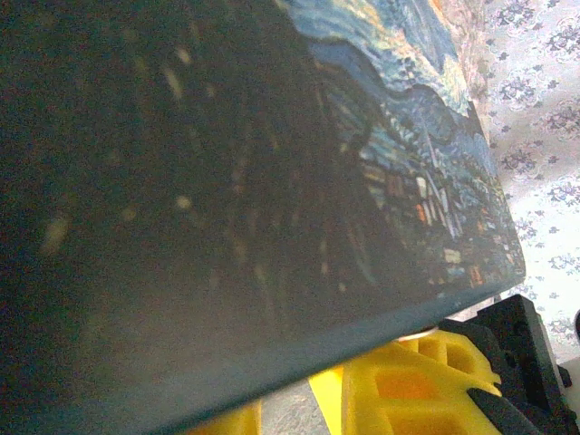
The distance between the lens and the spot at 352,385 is 6.3 centimetres.
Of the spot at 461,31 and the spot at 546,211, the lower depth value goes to the spot at 461,31.
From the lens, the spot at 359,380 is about 6.5 centimetres away.
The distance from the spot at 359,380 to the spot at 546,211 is 66.1 centimetres.
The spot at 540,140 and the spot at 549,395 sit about 56.4 centimetres from each other.
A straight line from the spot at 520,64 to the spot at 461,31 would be 20.6 centimetres long.
